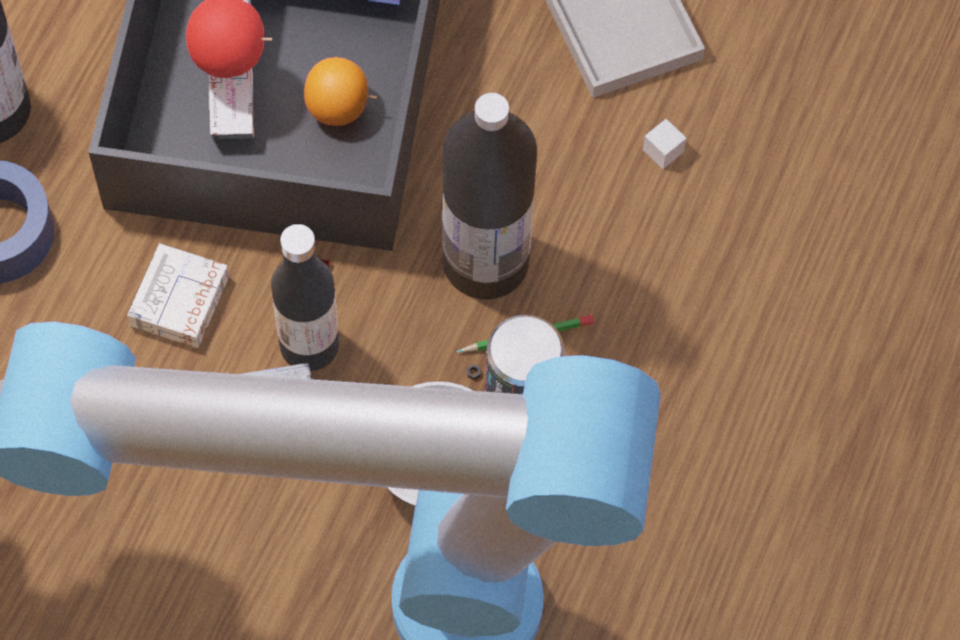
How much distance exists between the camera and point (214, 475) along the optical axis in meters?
2.426

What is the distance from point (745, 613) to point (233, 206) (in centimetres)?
64.8

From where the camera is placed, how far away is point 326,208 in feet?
8.098

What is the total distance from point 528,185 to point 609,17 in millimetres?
387

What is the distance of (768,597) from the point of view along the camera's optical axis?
93.78 inches

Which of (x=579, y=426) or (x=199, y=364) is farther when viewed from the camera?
(x=199, y=364)

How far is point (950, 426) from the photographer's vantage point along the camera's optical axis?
8.070 feet

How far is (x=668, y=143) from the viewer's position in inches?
100.58

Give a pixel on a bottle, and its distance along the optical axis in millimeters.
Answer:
[304,302], 2340 millimeters

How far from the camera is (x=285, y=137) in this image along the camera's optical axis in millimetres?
2582

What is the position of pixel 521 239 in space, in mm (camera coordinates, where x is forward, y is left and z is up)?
(2421, -40, 78)

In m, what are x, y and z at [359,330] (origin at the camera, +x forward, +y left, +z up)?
(2.494, 0.121, -0.011)

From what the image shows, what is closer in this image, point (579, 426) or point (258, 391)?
point (579, 426)

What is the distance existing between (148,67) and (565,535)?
34.27 inches

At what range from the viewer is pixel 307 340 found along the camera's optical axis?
2407mm

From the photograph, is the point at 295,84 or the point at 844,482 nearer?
the point at 844,482

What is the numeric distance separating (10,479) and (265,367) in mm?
366

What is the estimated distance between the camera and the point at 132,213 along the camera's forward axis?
8.351ft
